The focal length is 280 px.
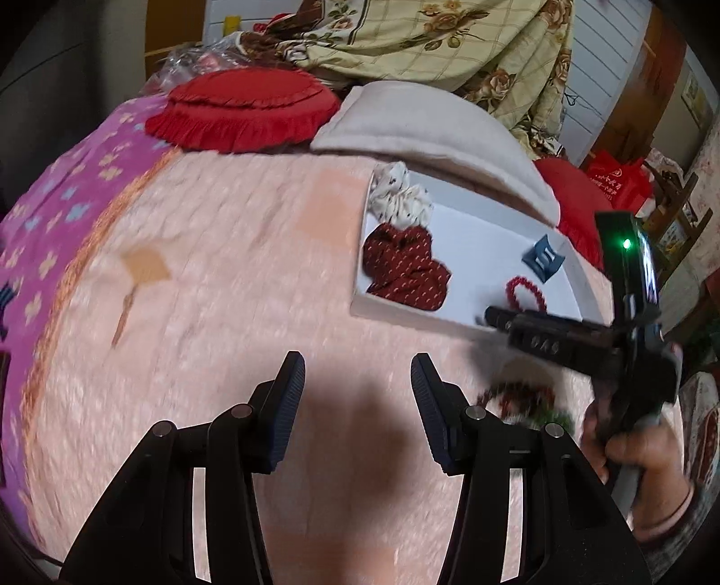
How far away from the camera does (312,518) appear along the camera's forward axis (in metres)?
0.133

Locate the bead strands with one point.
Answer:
[522,400]

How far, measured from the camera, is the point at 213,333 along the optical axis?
190 millimetres

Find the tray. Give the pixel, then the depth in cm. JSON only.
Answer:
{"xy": [405, 315], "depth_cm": 22.2}

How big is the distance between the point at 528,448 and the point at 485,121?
49.1cm

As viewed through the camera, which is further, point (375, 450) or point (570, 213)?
point (570, 213)

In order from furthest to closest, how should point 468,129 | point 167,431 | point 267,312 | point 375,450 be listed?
point 468,129 > point 267,312 > point 375,450 > point 167,431

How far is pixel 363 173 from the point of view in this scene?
0.345 meters

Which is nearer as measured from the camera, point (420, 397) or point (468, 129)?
point (420, 397)

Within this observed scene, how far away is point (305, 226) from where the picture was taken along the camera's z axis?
0.890 ft

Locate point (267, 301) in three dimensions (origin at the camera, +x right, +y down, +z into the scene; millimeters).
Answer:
(-71, 5, 216)

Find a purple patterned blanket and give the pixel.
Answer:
(59, 207)

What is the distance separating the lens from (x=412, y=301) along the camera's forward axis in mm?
222

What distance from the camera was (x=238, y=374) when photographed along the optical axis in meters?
0.178

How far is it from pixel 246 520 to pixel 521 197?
0.479 metres

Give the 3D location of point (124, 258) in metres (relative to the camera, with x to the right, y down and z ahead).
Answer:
(-0.232, -0.037, 0.205)

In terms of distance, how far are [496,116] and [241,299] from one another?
1009 mm

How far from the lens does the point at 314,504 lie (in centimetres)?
13.8

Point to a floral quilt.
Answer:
[450, 40]

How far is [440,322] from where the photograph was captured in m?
0.221

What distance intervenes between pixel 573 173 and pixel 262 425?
2.438 ft
